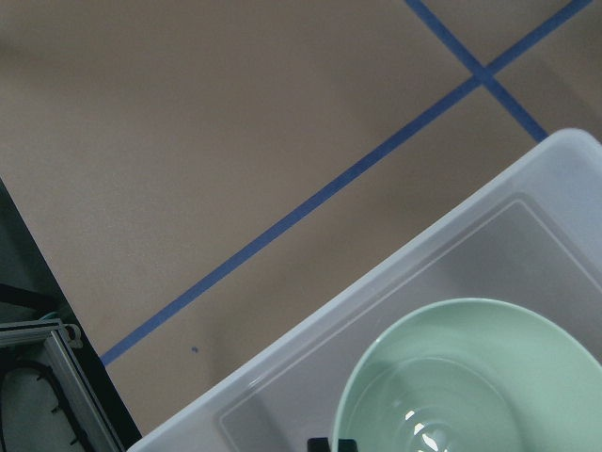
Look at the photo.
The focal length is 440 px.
Note to self: check how much farther pixel column 483, row 42 is from the camera than pixel column 548, row 411.
1: 14 cm
2: 7 cm
=> 1: 14 cm
depth of pixel column 229, row 313
1: 11 cm
2: 36 cm
3: 65 cm
4: 20 cm
=> 2: 36 cm
Give me the range from the camera to pixel column 137, row 410.
1: 18 cm
2: 13 cm
3: 26 cm
4: 37 cm
=> 4: 37 cm
I want to know how far pixel column 229, row 313 is from pixel column 548, row 411.
1: 24 cm
2: 13 cm
=> 1: 24 cm
